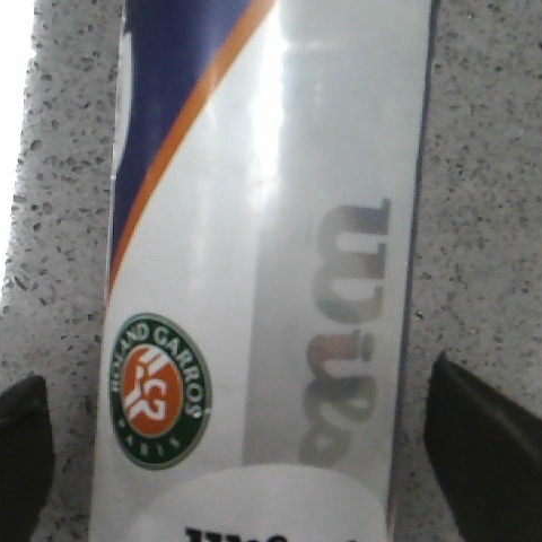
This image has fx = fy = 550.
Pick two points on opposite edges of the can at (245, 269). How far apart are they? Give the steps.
Physical size ~ 6.0 cm
Edges: (110, 261), (407, 279)
Size in the image = sqrt((407 - 110)**2 + (279 - 261)**2) = 298 px
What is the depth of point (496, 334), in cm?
19.6
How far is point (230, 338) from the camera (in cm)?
10.1
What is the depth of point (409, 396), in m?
0.189
